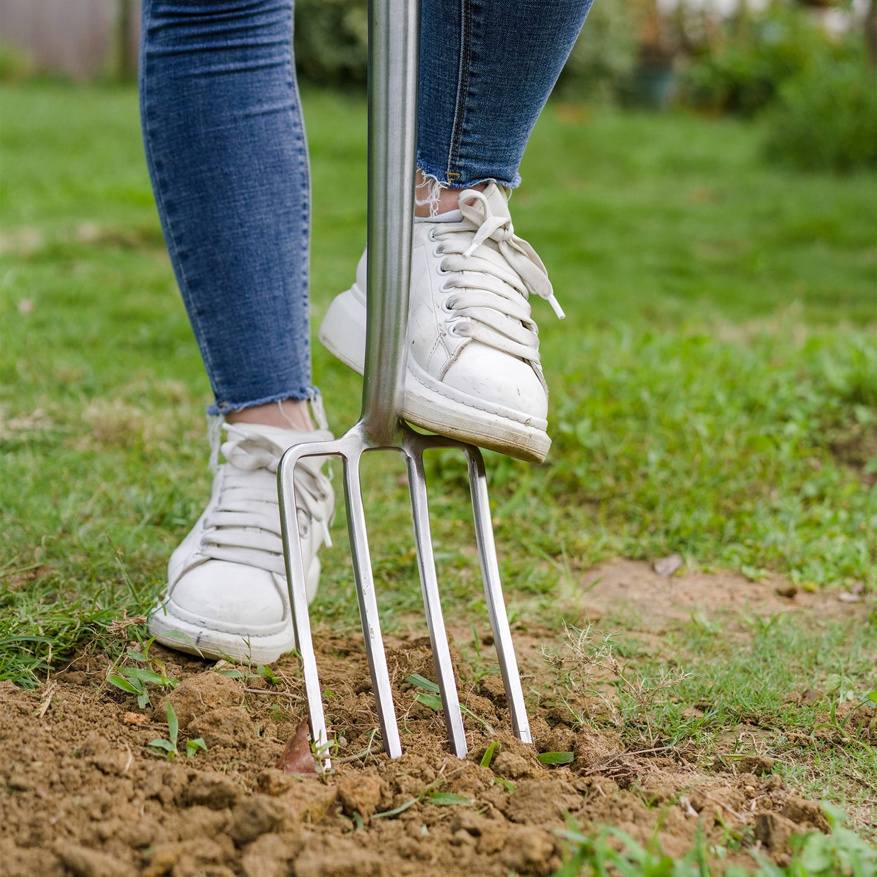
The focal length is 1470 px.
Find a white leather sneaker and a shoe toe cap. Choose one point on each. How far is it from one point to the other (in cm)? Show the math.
White leather sneaker: at (464, 328), depth ≈ 105.5 cm
Shoe toe cap: at (229, 597), depth ≈ 113.1 cm
Difference across the image ≈ 27.1 cm
Depth difference = 113.1 - 105.5 = 7.6 cm
Straight-line distance = √(difference across the image² + depth difference²) = √(27.1² + 7.6²) = 28.1 cm
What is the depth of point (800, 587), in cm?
139.4
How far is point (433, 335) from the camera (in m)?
1.06
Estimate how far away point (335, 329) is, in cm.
112.5
